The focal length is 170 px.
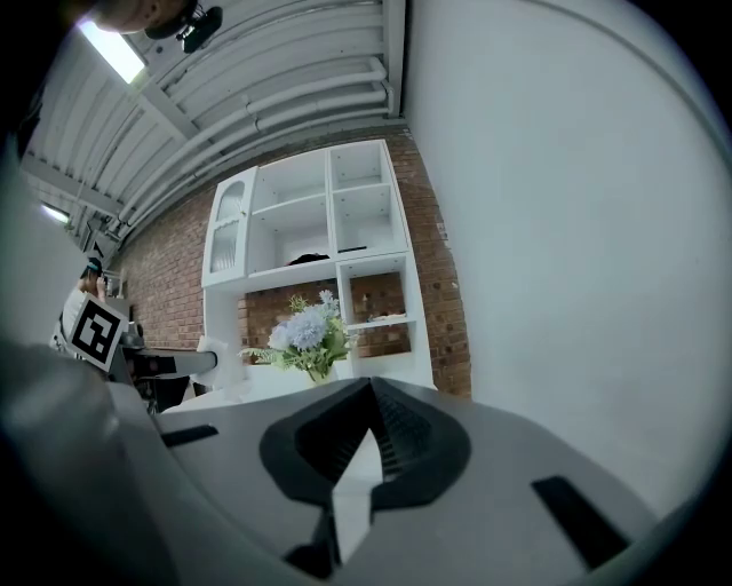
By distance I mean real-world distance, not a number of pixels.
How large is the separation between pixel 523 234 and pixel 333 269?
71.5 cm

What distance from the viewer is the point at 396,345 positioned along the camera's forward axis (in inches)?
34.45

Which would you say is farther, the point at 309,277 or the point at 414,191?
the point at 414,191

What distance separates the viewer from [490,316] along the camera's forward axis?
63.9 centimetres

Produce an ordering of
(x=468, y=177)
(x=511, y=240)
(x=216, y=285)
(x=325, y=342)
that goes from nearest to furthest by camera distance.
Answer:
(x=325, y=342) < (x=511, y=240) < (x=468, y=177) < (x=216, y=285)

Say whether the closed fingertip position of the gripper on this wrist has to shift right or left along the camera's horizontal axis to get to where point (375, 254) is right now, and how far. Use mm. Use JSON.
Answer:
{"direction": "right", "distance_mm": 34}

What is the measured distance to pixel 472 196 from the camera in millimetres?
620

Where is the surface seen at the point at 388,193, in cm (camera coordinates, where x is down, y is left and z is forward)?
(-45.9, -9.3, 74.5)

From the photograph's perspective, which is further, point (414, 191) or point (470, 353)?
point (414, 191)

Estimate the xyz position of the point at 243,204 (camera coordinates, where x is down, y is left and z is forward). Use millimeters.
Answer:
(-439, 628, 700)

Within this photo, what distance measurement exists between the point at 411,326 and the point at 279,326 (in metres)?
0.581

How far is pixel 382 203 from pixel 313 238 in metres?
0.419

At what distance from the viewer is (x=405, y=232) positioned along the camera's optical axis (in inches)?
25.44

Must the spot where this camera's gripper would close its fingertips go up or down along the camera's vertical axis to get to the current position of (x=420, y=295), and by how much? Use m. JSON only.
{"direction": "up", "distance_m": 0.038}

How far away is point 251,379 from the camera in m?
0.793

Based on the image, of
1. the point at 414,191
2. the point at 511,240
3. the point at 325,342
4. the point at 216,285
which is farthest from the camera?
the point at 414,191

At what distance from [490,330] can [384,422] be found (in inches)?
29.81

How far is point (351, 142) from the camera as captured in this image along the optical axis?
1.115 metres

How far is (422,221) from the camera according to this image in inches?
38.09

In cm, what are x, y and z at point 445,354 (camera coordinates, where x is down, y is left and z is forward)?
(33.4, -41.1, 85.0)

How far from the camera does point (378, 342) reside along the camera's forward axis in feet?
2.904

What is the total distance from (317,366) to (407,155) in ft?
4.689

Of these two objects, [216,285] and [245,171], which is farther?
[245,171]

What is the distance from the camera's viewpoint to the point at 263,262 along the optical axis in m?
0.793

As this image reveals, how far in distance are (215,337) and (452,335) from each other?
4.052 feet

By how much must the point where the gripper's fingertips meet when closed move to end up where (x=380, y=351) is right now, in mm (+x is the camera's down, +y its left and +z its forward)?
(262, -69, 770)

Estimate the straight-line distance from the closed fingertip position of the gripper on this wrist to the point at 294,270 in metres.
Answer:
0.658
